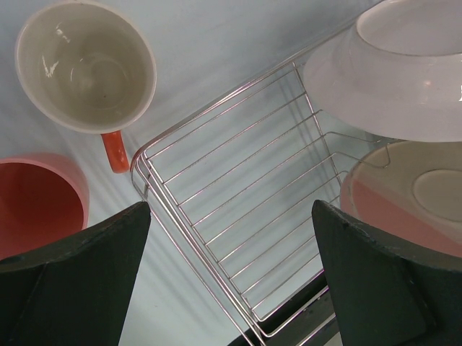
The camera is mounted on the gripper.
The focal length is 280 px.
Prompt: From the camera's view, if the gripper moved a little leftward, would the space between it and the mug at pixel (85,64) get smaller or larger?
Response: smaller

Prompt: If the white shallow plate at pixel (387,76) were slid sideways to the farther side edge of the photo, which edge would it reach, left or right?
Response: left

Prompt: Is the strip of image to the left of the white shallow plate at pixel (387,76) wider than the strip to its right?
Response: yes

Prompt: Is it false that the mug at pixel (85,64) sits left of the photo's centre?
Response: no

